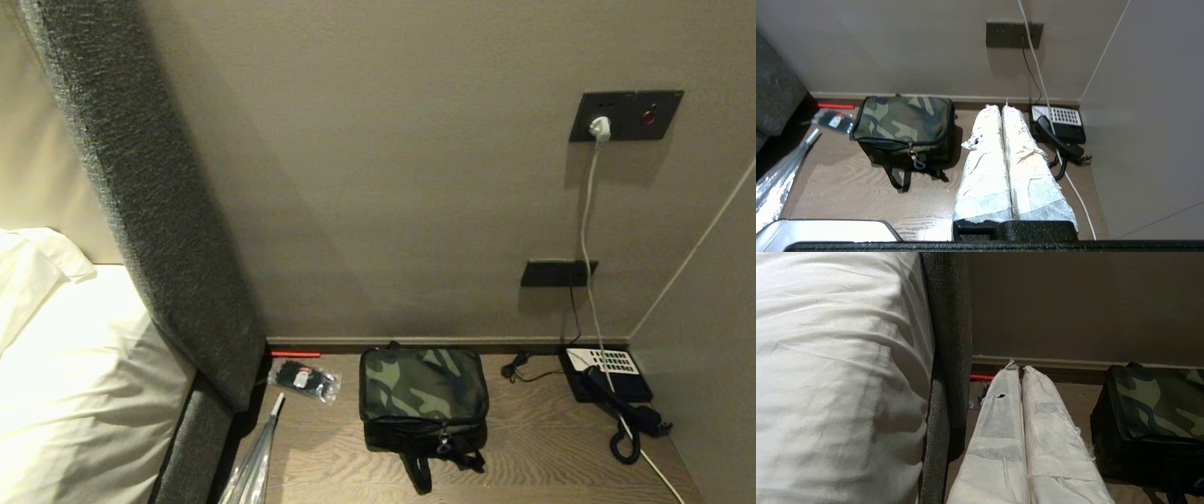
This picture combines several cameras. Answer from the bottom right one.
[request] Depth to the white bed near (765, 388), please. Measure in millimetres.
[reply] 265 mm
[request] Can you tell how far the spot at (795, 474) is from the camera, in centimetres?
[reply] 23.6 cm
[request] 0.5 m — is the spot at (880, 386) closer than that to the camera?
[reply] yes
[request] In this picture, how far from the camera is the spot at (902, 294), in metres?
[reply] 0.402 m
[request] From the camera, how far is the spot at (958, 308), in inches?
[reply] 21.6 in
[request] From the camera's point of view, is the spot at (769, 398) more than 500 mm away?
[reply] no
